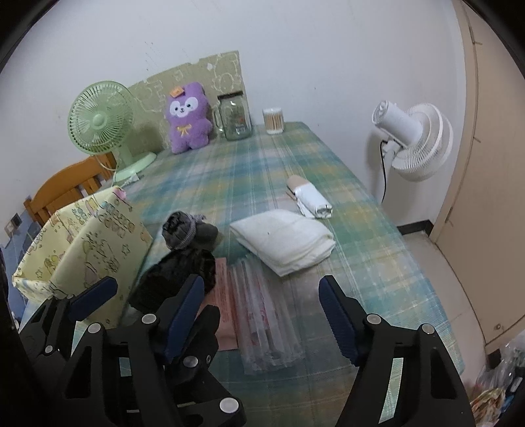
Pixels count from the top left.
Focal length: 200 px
[request] Compute the norm of the vector from the purple plush at pixel <190, 128> to the green fan at pixel <108, 122>.
[reply] ~244 millimetres.
[request] Estimate depth: the green fan.
[reply] ~367 millimetres.
[request] Which is the more distant of the purple plush and the dark cloth at pixel <161, 282>?
[reply] The purple plush.
[request] How far into the scene is the white cloth at pixel <290, 242>, counting from the camera?
[reply] ~174 millimetres.
[request] open gripper how much for the white cloth at pixel <290, 242>?
[reply] ~73 millimetres.
